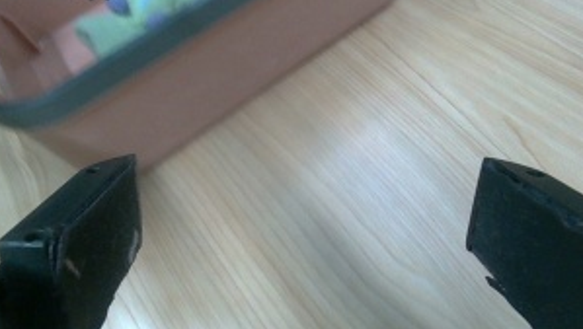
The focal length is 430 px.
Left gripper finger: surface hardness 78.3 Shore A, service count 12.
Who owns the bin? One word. Unknown
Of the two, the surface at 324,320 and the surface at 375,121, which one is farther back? the surface at 375,121
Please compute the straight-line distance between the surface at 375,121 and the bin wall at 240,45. 8.7cm
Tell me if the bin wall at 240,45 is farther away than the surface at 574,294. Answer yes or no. yes
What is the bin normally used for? It is used for holding and storing things.
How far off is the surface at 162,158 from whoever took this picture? 25.1cm
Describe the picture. Two black gripper fingers are over a light wood-grain surface, near a pinkish-brown bin with a dark rim and soft-looking green and purple contents.
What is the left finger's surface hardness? 78.3 Shore A
